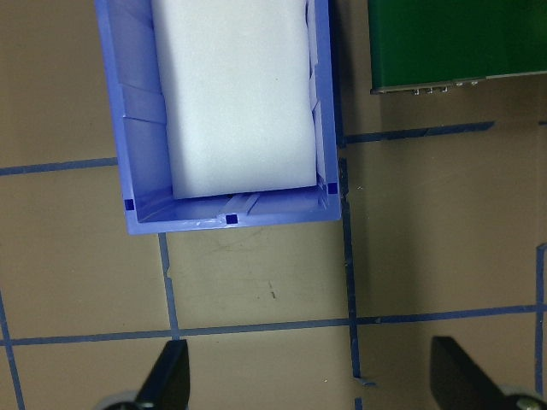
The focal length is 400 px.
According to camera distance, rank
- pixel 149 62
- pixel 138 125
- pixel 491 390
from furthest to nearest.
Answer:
pixel 149 62, pixel 138 125, pixel 491 390

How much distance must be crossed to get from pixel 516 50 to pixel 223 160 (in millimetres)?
319

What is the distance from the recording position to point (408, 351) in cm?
51.5

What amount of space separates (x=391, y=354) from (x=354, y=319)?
0.069 meters

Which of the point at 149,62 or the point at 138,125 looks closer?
the point at 138,125

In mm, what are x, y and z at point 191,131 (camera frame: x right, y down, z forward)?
(-97, -85, 449)

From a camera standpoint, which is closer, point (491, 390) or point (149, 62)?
point (491, 390)

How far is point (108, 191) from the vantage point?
19.80 inches

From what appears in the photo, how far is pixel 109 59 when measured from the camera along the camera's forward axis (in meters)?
0.345

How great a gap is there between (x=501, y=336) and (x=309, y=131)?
36.0 cm

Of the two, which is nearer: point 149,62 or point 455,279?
point 149,62

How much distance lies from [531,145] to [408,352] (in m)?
0.296

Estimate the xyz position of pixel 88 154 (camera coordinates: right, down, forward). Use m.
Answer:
(-0.237, -0.064, 0.496)

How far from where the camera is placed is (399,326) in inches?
20.08

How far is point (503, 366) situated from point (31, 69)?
70.5cm

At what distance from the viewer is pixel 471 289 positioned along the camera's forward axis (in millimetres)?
497

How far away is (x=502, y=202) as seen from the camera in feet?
1.565

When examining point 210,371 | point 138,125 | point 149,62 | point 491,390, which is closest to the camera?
point 491,390

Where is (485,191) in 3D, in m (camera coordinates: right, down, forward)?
(0.251, -0.016, 0.476)

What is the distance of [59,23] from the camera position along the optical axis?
0.473 metres

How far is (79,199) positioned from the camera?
0.507m

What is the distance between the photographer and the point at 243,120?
1.461ft

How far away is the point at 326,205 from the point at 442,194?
19.6cm
